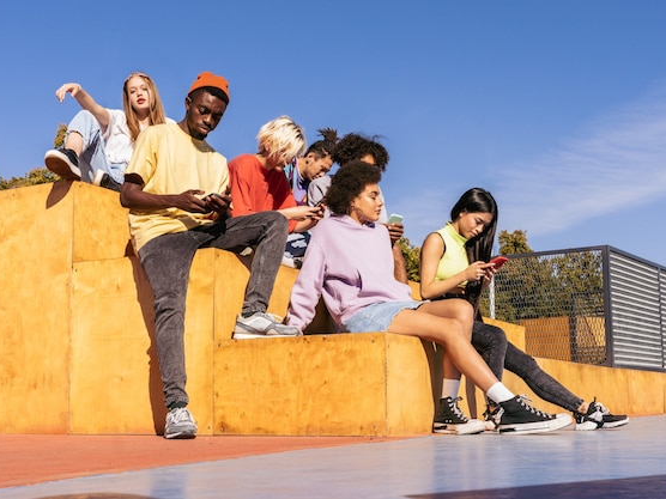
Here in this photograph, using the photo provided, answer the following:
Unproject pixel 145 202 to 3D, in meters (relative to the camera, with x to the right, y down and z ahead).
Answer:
(-1.01, -0.25, 5.14)

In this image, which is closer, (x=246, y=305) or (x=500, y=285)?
(x=246, y=305)

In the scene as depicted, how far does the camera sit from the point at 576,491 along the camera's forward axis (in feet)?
7.40

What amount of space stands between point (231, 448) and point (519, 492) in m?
2.08

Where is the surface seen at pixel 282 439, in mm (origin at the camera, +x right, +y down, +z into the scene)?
(-254, 949, 4757)

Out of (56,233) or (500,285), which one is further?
(500,285)

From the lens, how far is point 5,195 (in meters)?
6.32

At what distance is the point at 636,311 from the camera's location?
12484 millimetres

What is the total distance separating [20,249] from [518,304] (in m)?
6.86

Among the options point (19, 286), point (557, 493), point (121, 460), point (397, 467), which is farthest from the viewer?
point (19, 286)

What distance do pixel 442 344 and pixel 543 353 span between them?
6.56 m

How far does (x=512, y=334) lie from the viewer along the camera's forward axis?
26.1 feet

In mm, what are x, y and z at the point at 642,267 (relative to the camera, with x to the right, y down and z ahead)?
(4201, 244, 12904)

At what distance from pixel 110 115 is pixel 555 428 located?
357 cm

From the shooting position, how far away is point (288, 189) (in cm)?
623

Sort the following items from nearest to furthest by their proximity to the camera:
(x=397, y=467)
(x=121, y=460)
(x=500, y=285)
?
(x=397, y=467), (x=121, y=460), (x=500, y=285)

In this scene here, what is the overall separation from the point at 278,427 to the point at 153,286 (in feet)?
3.32

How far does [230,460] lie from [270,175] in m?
3.01

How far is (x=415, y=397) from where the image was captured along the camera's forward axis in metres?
5.14

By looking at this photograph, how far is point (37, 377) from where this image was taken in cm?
590

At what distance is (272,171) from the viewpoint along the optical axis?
6172 millimetres

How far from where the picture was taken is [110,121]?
642cm

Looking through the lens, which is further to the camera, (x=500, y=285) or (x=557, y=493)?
(x=500, y=285)
